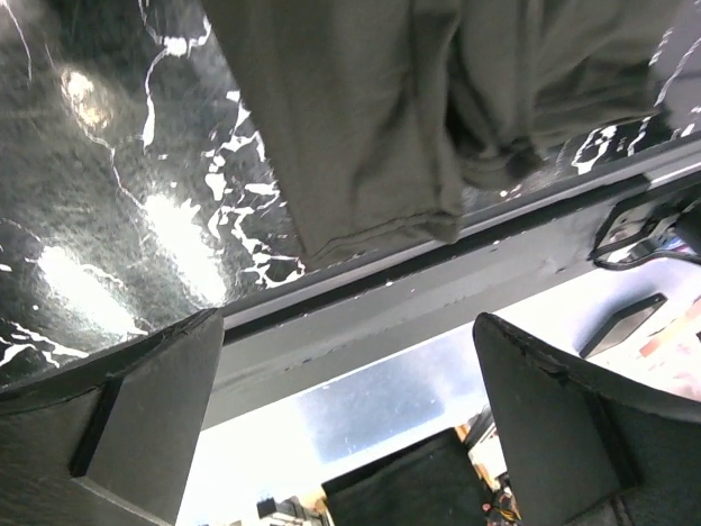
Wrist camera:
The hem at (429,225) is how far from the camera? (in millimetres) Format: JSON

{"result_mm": 231}

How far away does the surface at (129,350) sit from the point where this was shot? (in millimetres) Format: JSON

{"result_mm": 101}

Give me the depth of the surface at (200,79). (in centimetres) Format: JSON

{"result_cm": 15.2}

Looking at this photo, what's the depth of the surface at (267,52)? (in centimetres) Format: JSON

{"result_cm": 15.3}

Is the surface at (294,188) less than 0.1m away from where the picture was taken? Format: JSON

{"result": false}

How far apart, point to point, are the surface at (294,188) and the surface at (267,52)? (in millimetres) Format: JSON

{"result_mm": 67}

